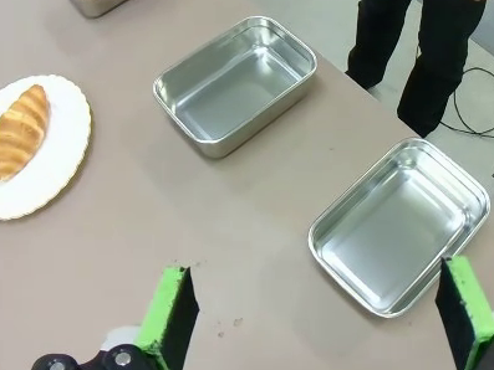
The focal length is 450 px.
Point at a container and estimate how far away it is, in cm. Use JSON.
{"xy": [249, 75], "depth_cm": 60.2}
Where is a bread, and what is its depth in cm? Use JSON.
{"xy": [20, 133], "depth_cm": 51.0}
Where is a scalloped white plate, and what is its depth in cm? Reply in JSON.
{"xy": [11, 199], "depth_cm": 49.8}
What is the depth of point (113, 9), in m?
0.671
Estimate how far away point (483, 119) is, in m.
1.664
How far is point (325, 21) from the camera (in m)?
1.907
